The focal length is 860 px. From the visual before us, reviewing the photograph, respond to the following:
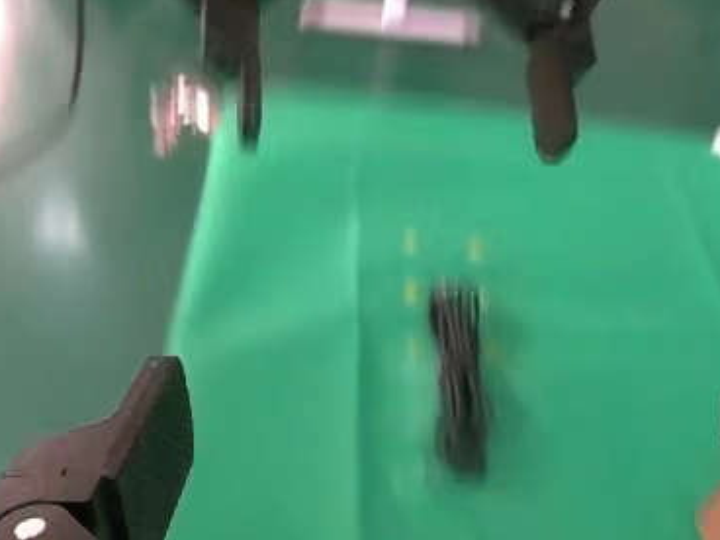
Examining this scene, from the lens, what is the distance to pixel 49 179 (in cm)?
71.4

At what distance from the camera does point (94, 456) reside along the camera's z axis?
4.52 inches

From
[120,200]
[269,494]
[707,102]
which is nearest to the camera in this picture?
[269,494]

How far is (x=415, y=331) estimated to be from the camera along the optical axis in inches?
25.94

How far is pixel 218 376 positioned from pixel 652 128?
0.544 m

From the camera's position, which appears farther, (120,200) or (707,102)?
(707,102)

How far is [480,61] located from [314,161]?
257 mm

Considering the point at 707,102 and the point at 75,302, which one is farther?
the point at 707,102

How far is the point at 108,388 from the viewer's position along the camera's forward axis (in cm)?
58.9

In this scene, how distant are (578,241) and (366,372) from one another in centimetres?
24.9

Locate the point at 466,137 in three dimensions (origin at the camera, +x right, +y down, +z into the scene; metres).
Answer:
(0.103, -0.126, 0.830)

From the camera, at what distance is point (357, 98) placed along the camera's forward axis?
84.6cm

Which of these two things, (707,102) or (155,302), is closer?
(155,302)

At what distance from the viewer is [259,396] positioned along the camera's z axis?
1.965 ft

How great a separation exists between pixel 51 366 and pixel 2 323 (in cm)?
5.2

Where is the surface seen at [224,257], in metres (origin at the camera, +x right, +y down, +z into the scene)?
(-0.107, -0.009, 0.684)

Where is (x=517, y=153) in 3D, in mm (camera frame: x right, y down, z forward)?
(152, -111, 828)

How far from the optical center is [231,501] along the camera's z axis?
0.542m

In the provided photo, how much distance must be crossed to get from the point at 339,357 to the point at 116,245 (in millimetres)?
198

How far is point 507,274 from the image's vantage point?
0.714 meters

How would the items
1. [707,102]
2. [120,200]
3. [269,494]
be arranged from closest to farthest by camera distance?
[269,494]
[120,200]
[707,102]

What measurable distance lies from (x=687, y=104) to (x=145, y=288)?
623mm

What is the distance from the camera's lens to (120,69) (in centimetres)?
82.1
